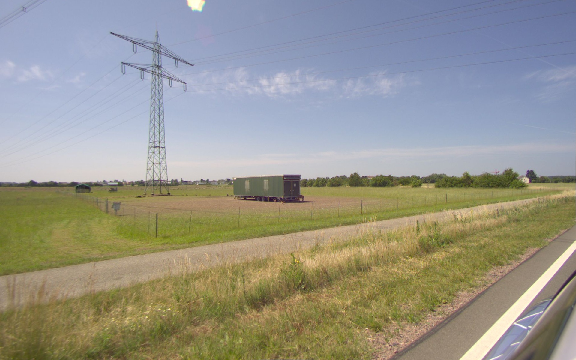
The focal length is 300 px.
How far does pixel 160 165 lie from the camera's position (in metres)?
61.6

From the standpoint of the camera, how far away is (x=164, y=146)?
198 feet

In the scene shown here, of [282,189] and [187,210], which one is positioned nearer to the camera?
[187,210]

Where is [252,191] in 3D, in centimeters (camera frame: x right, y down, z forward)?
(-450, 207, 4223)

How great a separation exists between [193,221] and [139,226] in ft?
10.8

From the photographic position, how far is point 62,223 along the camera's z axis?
17.1 meters

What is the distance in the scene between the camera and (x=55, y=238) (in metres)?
12.9

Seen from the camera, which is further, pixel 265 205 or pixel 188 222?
pixel 265 205

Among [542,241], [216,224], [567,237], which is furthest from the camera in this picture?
[216,224]

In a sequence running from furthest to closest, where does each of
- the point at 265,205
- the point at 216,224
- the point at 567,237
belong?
the point at 265,205
the point at 216,224
the point at 567,237

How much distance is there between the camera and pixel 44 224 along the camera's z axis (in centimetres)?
1660

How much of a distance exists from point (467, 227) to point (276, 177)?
29.8 metres

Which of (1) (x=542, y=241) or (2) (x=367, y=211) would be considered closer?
(1) (x=542, y=241)

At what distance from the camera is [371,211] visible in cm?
2262

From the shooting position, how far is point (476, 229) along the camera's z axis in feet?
29.7

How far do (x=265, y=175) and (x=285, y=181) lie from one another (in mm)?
4241

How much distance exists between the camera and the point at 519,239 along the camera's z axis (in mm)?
7616

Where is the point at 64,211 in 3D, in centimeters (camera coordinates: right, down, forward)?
(-1734, 262, 2355)

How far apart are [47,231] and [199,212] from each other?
10.5 m

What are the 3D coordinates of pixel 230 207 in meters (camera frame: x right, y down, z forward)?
(-5.28, 2.95, 29.31)

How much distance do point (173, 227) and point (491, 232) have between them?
1331 centimetres

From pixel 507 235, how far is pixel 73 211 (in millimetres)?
27210

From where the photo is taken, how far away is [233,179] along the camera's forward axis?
151ft
